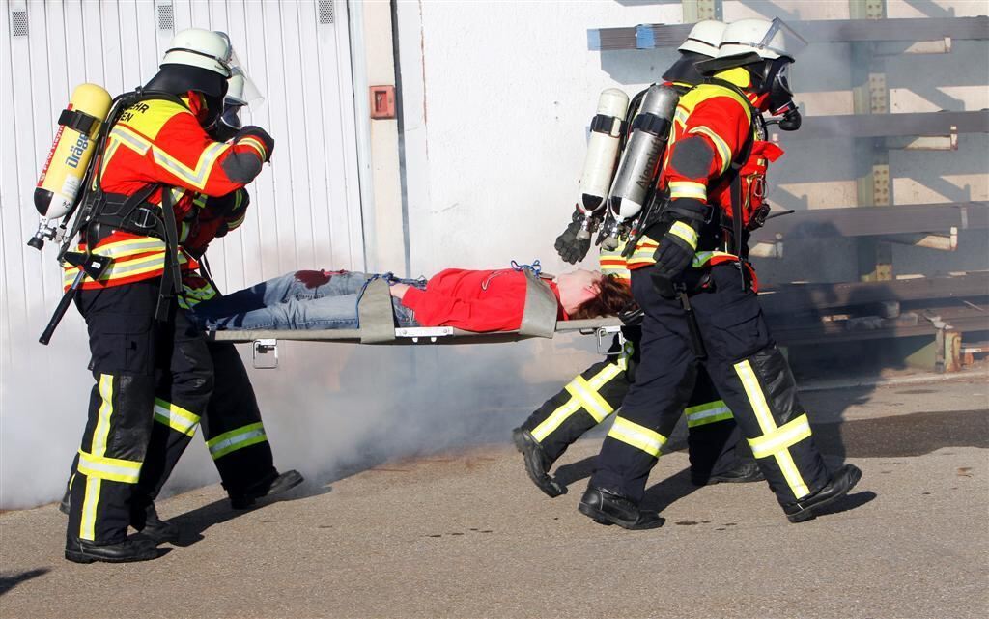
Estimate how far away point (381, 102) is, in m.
14.10
